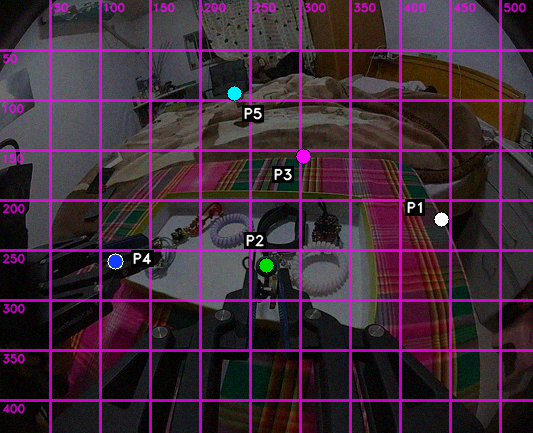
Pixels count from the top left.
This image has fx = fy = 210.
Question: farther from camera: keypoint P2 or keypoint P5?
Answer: keypoint P5

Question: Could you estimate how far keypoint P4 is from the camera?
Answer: around 0.123 meters

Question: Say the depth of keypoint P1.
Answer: around 0.207 meters

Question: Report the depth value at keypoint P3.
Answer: around 0.513 meters

